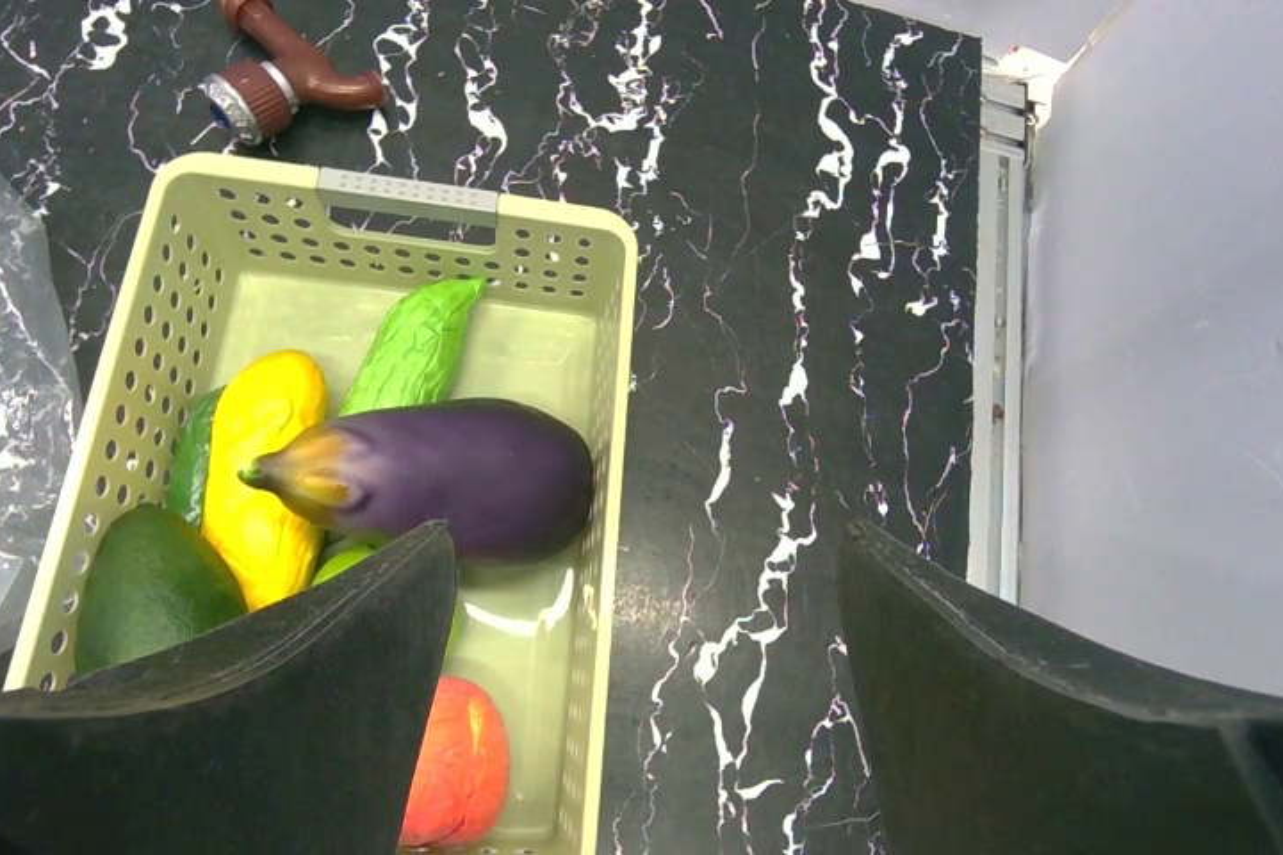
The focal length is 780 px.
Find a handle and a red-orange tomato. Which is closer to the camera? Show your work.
Handle: at (382, 195), depth ≈ 34.1 cm
Red-orange tomato: at (460, 782), depth ≈ 30.1 cm
Comparison: 30.1 < 34.1
Answer: red-orange tomato
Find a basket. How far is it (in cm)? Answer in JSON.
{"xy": [255, 280], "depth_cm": 40.3}
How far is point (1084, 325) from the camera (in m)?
0.474
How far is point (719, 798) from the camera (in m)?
0.372
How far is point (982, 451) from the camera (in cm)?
47.0
